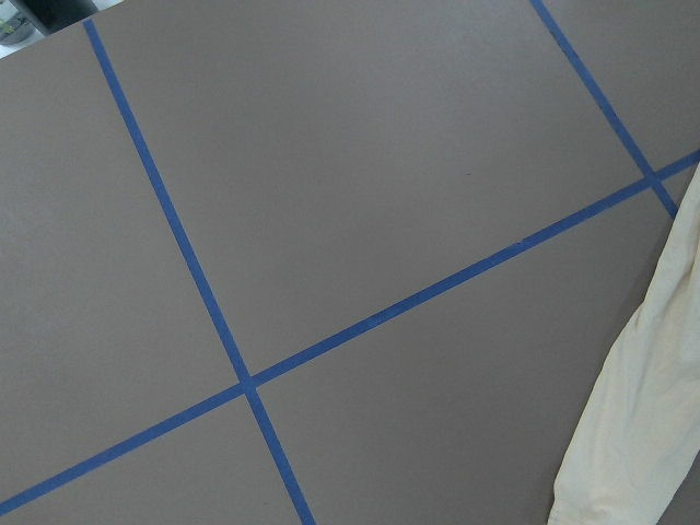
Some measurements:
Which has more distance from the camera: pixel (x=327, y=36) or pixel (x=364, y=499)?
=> pixel (x=327, y=36)
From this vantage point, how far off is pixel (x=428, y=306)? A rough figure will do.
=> 442 mm
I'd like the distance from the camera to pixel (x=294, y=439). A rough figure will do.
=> 426 mm
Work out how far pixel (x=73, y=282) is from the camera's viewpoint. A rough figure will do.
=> 460 mm
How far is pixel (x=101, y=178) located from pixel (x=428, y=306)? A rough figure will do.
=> 326 mm
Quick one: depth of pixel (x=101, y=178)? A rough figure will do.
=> 478 mm
